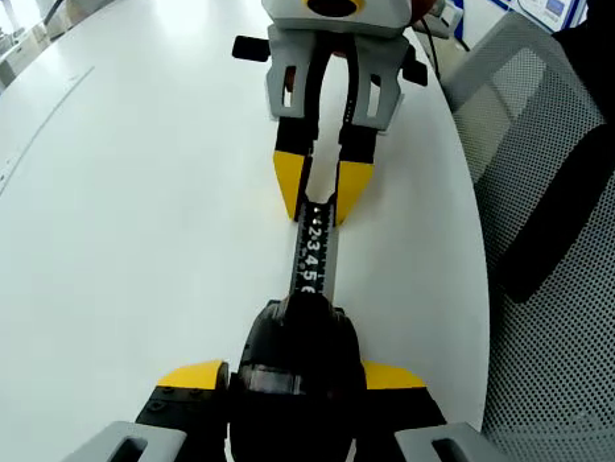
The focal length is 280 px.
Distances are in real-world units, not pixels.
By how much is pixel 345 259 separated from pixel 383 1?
0.161 meters

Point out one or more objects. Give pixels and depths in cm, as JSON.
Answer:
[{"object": "case", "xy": [301, 396], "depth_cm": 7.5}, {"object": "blade", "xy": [313, 260], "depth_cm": 18.6}]

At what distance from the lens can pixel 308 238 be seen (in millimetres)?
192

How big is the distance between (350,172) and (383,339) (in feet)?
0.366

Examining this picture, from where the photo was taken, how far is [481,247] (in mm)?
204

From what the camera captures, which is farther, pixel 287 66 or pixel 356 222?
pixel 356 222

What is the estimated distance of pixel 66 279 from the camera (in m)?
0.174

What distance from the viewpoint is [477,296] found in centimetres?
18.6

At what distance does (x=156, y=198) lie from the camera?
0.212 m

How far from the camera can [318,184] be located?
0.222 m

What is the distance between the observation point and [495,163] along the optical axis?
23.8cm

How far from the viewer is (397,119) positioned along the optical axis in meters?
0.265

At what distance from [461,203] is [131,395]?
304 millimetres

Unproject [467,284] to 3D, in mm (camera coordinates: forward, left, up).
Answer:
(189, -125, -41)

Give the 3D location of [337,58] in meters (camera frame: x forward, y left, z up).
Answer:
(0.319, -0.040, 0.228)

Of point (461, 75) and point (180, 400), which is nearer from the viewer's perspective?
point (180, 400)

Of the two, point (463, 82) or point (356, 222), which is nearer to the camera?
point (356, 222)

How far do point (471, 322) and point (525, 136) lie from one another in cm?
18.7
